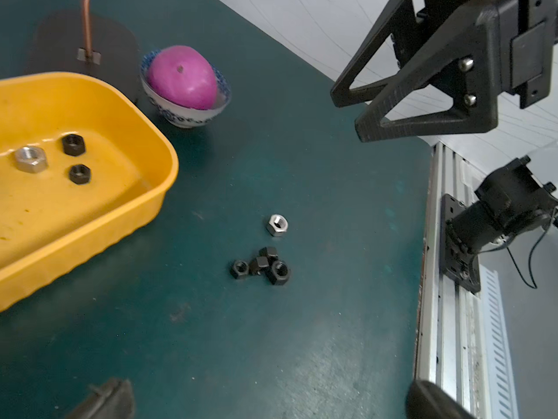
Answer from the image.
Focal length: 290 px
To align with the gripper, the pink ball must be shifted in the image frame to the right.
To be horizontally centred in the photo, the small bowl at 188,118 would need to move right.
